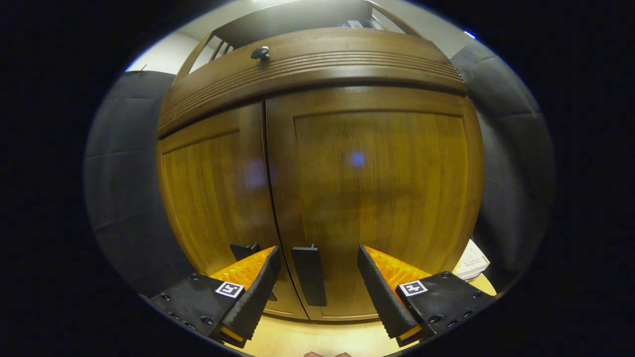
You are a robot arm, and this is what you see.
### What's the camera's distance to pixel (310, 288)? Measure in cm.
Approximately 18.4cm

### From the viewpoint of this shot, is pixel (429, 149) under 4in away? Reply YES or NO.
NO

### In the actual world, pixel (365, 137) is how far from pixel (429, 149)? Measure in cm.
Approximately 7.1cm

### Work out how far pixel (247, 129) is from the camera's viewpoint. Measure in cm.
Approximately 15.4cm

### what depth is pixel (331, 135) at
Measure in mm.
Approximately 145mm

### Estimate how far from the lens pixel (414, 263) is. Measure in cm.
Approximately 16.5cm

